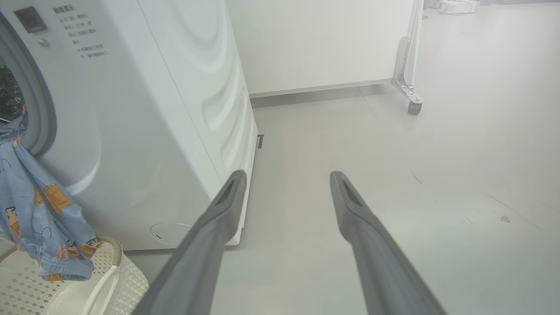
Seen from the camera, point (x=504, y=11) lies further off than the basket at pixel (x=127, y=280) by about 1521 mm.
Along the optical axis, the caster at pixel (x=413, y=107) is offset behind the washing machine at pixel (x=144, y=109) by 546 mm.
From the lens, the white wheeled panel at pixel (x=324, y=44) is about 784 mm away.
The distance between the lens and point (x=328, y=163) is 674 mm.
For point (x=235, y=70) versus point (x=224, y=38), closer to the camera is point (x=224, y=38).
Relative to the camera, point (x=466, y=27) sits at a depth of 1599 mm.
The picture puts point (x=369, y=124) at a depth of 794 mm.
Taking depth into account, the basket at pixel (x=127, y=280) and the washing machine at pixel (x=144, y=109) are 325 mm apart.
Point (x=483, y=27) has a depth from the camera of 1553 mm.
